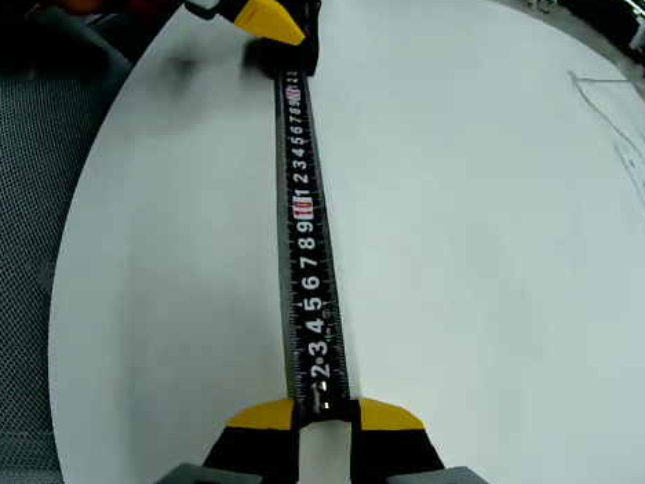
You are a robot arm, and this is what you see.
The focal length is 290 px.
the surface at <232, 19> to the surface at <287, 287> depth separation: 1.1 inches.
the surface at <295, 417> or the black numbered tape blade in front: The surface at <295, 417>.
